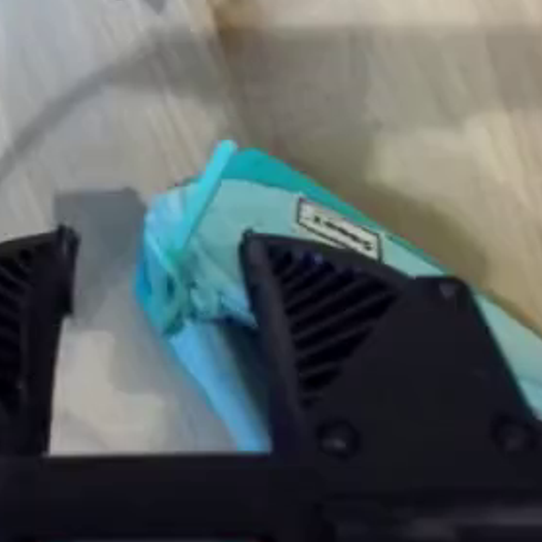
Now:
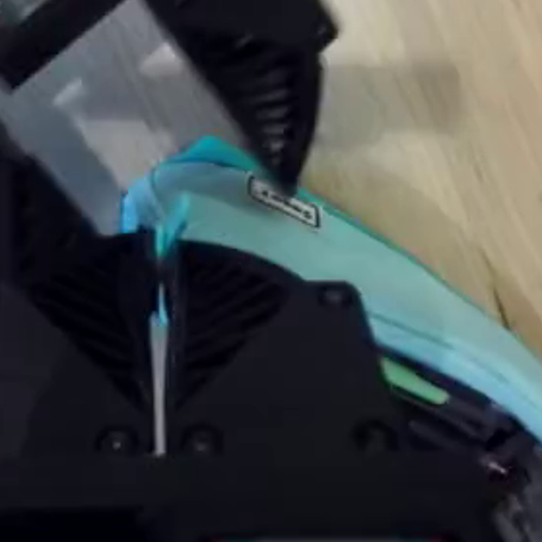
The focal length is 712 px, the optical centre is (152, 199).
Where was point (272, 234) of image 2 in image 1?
hidden
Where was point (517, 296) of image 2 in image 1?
out of view
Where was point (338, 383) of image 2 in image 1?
on the gripper
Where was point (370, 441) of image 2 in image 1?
on the gripper
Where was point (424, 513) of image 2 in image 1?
on the gripper
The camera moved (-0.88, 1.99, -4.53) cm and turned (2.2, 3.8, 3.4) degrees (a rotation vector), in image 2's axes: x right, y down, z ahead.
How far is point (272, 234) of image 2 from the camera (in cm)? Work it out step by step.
Match in image 1: hidden, so can't triangulate
Estimated depth: about 26.0 cm
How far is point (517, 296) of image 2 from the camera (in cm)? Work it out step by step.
Match in image 1: out of view, so can't triangulate
Estimated depth: about 33.5 cm
